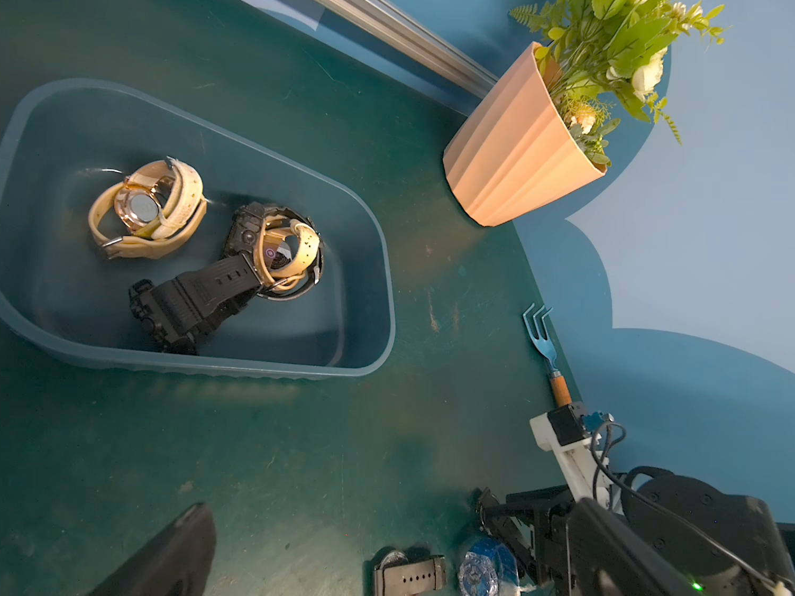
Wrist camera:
Prompt: left or right of the jaws: the blue-grey storage box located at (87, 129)
1) right 2) left
Response: 2

Prompt: After going 90 millimeters forward, am I still short of the blue-grey storage box?
1) No 2) Yes
Response: 2

Prompt: How much higher or lower than the tool line is the blue-grey storage box, as seen by the wrist camera?
1) 76 millimeters up 2) 76 millimeters down
Response: 1

